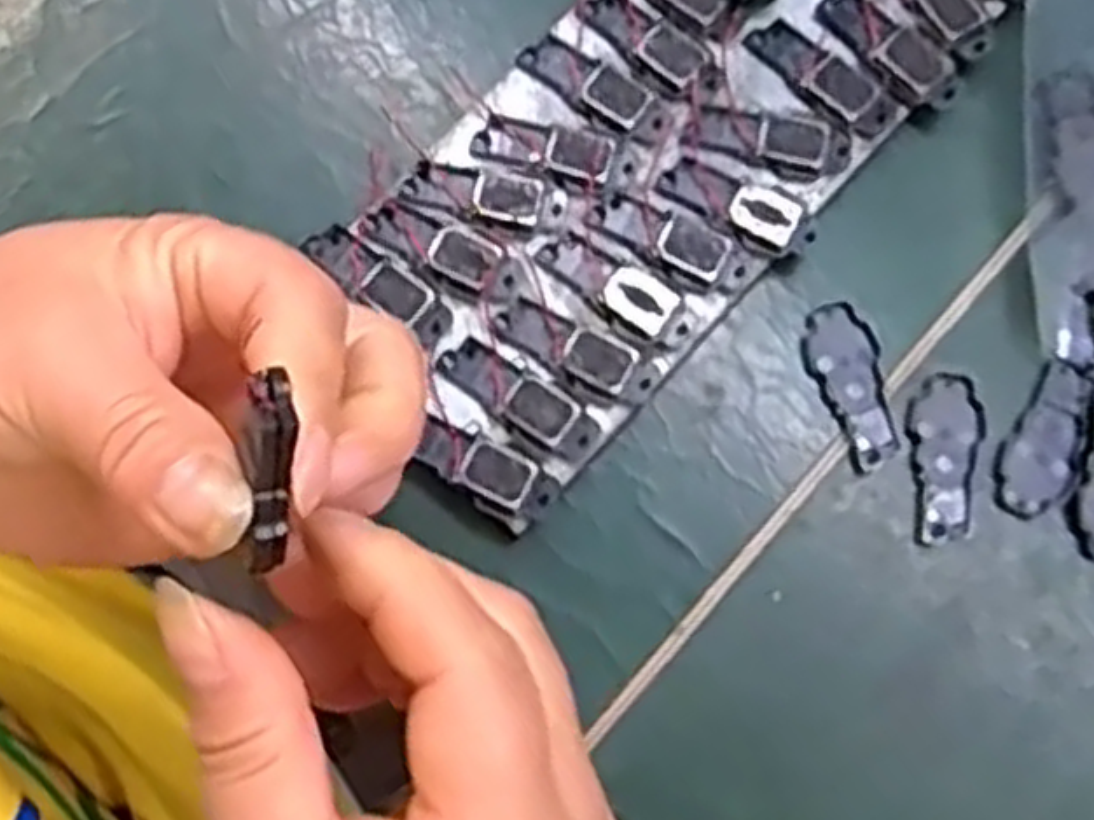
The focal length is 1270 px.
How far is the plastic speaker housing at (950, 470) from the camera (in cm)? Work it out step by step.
Edges: (939, 371), (955, 539)
Real size: about 3.9 cm
Apparent size = sqrt((955 - 939)^2 + (539 - 371)^2) = 169 px
Depth = focal length * real size / apparent size = 1270 * 3.9 / 169 = 29.3 cm
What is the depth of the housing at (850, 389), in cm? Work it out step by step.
Edges: (818, 307), (890, 458)
Real size: about 3.9 cm
Apparent size = sqrt((890 - 818)^2 + (458 - 307)^2) = 167 px
Depth = focal length * real size / apparent size = 1270 * 3.9 / 167 = 29.7 cm
